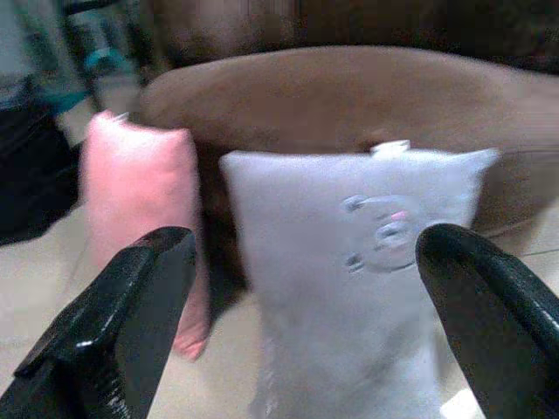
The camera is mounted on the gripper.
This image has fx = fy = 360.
is there a grey pillow here
yep

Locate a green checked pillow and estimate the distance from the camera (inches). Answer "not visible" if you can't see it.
not visible

How far from the camera would you say point (231, 131) is? Roughly is fine.
20 inches

